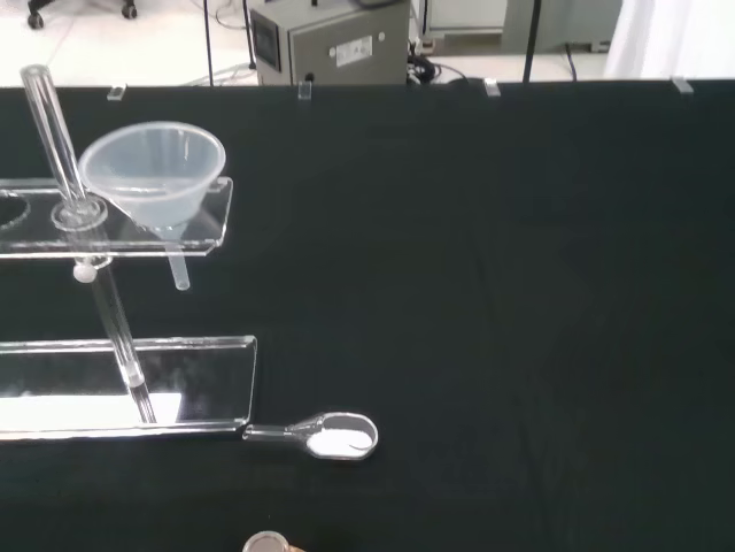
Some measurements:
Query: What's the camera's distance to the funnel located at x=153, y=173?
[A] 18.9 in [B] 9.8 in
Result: A
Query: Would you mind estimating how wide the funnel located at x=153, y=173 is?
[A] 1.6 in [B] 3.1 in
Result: B
